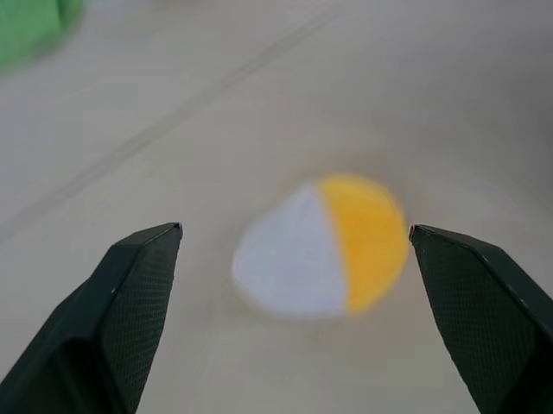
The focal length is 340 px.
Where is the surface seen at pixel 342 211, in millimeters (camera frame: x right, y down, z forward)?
(41, 2, 209)

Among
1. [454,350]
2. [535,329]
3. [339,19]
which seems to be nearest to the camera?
[535,329]

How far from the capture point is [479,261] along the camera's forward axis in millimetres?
71

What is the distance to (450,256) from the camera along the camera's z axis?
83mm

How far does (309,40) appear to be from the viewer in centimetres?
26.9

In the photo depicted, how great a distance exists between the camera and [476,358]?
7.1 cm

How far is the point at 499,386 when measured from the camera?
0.213 feet

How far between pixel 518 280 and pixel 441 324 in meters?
0.026

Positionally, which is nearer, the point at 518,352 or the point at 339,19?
the point at 518,352

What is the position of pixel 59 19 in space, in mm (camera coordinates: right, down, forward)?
(-233, -202, 359)

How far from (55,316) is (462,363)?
0.280 ft

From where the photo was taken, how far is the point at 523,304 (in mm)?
60

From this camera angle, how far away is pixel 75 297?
2.46 inches

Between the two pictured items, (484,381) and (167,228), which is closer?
(484,381)

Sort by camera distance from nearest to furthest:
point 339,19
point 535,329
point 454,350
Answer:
point 535,329 < point 454,350 < point 339,19

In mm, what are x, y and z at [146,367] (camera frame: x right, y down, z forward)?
(-29, 36, 76)

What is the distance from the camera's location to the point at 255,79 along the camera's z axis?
0.267m

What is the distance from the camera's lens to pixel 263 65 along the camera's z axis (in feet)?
0.887

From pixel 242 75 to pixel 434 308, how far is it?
235 millimetres

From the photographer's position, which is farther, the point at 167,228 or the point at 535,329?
the point at 167,228

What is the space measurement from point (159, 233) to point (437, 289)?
0.074 m

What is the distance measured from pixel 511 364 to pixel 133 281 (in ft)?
0.243
